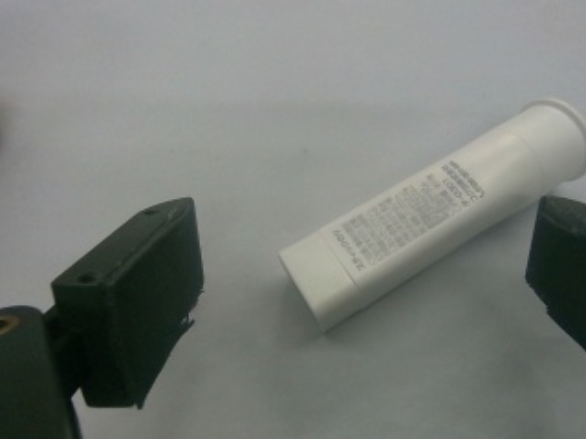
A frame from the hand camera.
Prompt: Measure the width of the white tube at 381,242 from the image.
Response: Around 2.1 cm.

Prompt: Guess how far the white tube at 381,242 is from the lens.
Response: Around 9.5 cm.

